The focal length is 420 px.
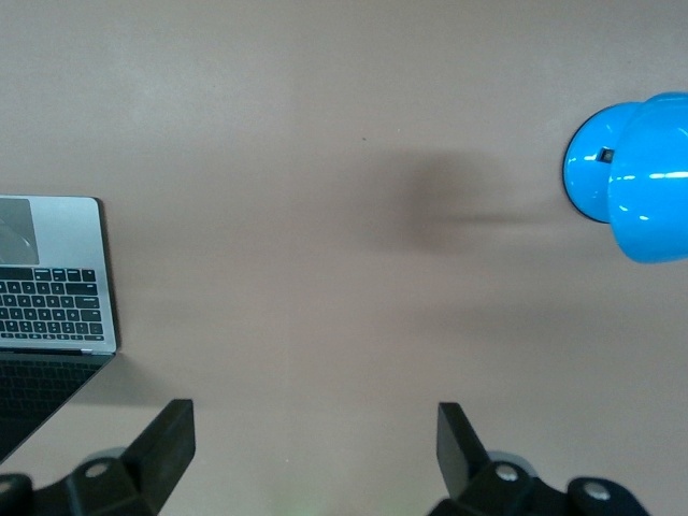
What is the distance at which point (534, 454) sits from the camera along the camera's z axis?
0.600 m

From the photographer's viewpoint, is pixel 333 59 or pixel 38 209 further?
pixel 38 209

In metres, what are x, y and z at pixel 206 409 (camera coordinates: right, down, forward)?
(-0.198, 0.212, 0.588)

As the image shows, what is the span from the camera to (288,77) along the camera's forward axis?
18.89 inches

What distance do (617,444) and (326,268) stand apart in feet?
1.619

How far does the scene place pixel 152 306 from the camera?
0.551 metres

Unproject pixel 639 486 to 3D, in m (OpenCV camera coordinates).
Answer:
(0.433, 0.336, 0.612)

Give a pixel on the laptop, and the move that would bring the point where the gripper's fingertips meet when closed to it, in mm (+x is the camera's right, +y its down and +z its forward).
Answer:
(48, 296), offset (-379, -12, 375)

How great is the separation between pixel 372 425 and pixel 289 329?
185mm

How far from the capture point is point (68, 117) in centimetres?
49.3

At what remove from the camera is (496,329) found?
1.818 ft

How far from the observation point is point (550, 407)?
582 millimetres

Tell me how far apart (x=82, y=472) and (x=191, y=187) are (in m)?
0.451

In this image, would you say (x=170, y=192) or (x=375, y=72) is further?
(x=170, y=192)

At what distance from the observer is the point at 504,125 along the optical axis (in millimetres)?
490

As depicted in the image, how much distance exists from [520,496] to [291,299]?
46.4cm

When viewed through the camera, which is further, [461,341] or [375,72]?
[461,341]

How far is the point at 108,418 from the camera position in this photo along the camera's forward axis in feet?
1.947
